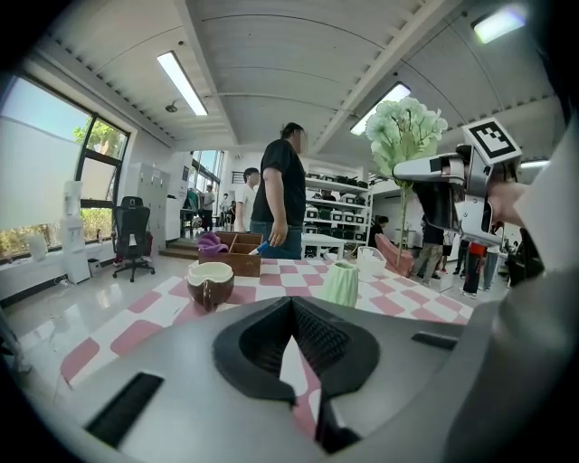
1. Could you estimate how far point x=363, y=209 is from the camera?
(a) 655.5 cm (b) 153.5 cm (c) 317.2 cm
c
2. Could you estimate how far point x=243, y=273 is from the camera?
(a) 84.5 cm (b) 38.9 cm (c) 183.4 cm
b
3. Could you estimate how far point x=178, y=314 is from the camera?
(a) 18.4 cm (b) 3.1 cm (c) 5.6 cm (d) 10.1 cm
a
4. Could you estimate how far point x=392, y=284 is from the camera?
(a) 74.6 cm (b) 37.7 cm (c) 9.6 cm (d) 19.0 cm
b
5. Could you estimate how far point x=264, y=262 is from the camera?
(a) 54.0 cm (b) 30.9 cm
a
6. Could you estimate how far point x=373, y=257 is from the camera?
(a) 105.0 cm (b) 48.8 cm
b
